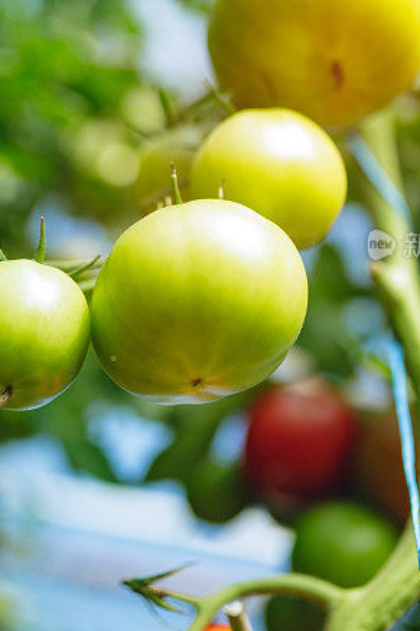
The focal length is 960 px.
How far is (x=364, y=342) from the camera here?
1025 millimetres

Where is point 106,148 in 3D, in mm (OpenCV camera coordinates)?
(-139, -225, 1272)

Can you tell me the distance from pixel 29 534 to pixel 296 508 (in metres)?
0.94

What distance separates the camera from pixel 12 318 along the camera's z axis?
1.15ft

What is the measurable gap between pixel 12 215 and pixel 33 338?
0.75 m

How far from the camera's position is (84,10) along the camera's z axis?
1414 millimetres

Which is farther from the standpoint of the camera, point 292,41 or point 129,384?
point 292,41

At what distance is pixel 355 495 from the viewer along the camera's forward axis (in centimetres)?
74

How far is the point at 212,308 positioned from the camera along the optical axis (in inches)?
13.8

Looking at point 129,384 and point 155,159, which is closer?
point 129,384

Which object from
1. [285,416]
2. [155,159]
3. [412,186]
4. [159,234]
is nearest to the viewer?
[159,234]

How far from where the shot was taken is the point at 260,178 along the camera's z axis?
1.36 ft

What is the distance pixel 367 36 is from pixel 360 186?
0.19 m

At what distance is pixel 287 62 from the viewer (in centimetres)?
49

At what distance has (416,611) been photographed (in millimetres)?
758

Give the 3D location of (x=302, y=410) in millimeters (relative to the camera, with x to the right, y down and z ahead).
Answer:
(72, 73, 750)

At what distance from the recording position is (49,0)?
1.38m

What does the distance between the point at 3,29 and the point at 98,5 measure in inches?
11.6

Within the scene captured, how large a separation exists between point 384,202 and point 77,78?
0.51m

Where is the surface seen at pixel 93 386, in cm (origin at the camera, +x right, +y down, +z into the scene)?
(-12, 7, 102)

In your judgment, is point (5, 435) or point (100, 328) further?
point (5, 435)

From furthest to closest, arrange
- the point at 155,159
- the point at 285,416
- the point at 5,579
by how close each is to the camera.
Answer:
the point at 5,579
the point at 285,416
the point at 155,159

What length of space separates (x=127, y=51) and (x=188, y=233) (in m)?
1.17
